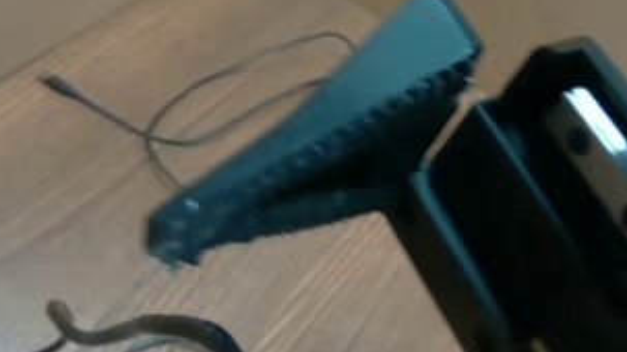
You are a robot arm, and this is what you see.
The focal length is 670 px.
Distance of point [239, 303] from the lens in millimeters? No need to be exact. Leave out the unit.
631
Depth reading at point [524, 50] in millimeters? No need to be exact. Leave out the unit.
917
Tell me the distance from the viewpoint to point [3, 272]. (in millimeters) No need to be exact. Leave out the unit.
565
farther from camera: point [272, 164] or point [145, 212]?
point [145, 212]
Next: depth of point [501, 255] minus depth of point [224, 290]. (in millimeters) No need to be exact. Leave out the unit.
-468
